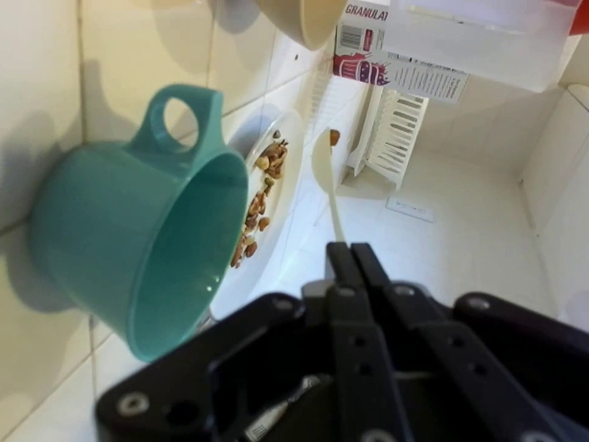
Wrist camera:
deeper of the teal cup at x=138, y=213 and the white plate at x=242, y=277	the white plate
